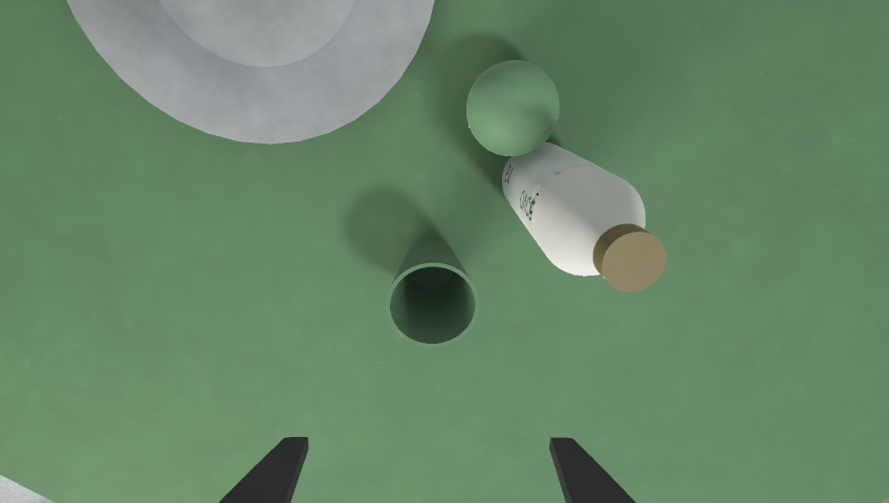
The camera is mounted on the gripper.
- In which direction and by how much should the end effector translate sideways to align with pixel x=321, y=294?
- 99 mm to the left
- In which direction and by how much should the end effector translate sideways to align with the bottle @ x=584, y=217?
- 79 mm to the right
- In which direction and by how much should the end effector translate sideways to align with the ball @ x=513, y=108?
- 54 mm to the right
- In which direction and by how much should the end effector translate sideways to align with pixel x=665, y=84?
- 184 mm to the right
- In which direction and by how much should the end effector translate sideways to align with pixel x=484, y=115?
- 36 mm to the right
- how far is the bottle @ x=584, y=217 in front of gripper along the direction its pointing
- About 122 mm
